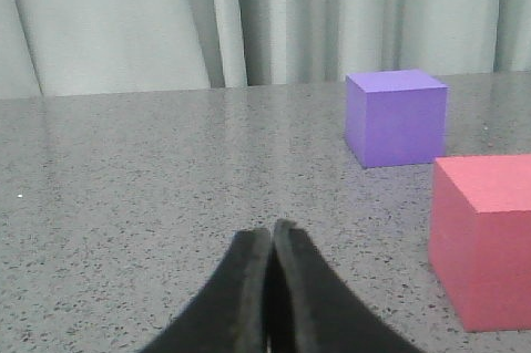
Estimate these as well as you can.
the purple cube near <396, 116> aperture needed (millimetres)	80
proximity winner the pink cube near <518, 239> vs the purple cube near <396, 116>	pink cube
